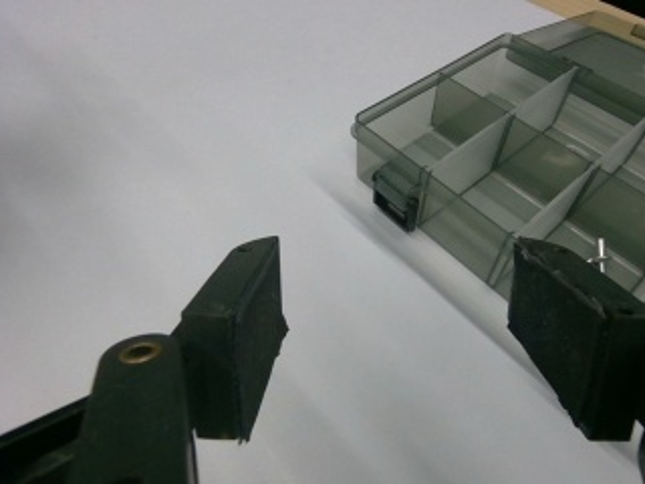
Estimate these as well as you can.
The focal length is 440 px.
> Estimate how far from the lens point (347,392) is. No need to be exact. Tell me briefly.
Looking through the camera, point (347,392) is about 18 cm away.
> So how far away from us is point (196,182) in this picture? No need to be exact. Tell me briefly.
Point (196,182) lies at roughly 25 cm from the camera.
> is point (289,85) further away than 40 cm from cam
Write 1 for yes and 0 for no.
0
> Work out whether point (527,180) or the box at (581,164) is the more distant one. Tell me briefly.
Comparing the box at (581,164) and point (527,180), the more distant object is point (527,180).
